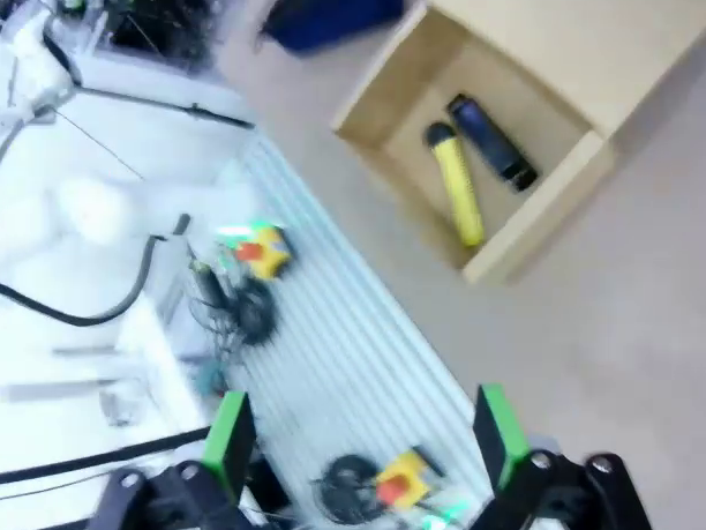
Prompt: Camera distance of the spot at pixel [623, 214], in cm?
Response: 33.9

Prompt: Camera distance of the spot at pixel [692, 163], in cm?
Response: 28.9

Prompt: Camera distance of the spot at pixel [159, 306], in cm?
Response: 108.7

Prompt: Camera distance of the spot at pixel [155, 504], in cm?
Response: 8.4

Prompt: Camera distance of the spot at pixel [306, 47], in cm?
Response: 56.7

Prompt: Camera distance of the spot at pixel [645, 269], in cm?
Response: 32.6

